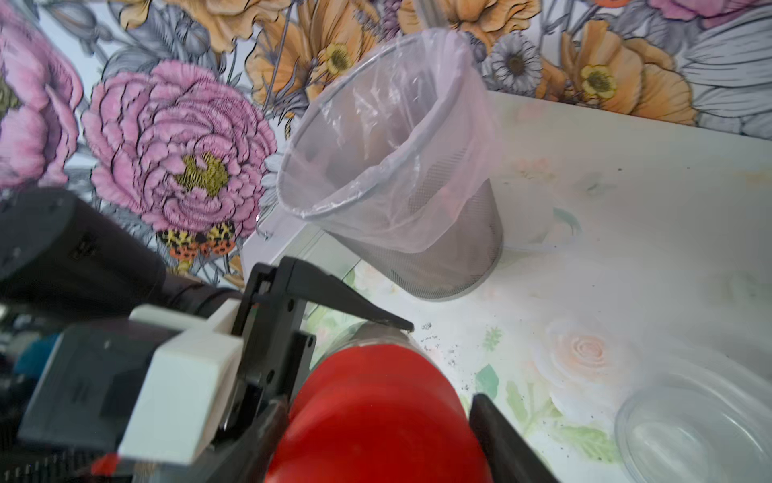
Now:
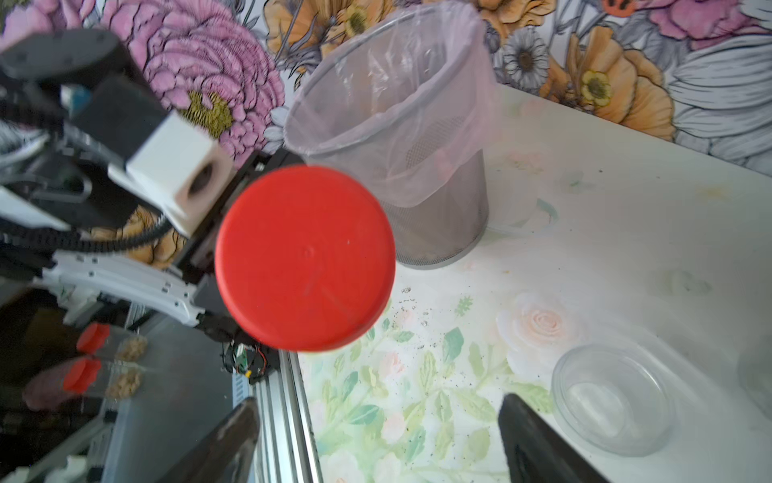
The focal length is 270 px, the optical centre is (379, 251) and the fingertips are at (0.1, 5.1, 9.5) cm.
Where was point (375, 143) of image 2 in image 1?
[373, 197]
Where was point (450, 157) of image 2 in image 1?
[456, 193]
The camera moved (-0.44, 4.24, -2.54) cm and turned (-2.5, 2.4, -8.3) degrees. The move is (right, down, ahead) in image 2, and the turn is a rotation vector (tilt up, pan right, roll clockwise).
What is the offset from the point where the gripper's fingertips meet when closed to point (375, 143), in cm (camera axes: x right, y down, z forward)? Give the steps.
In image 1: (373, 197)
Lens distortion: small, but non-square pixels can throw off triangulation
Estimated depth ≈ 26.8 cm
Right of the camera ≈ -0.4 cm
Down from the camera ≈ -10.0 cm
From the fingertips = (right, down, depth) − fingertips = (-0.4, -10.0, 26.8) − (0.1, 5.1, 9.5) = (-0.5, -15.1, 17.3) cm
Is that point where the fingertips would close? no
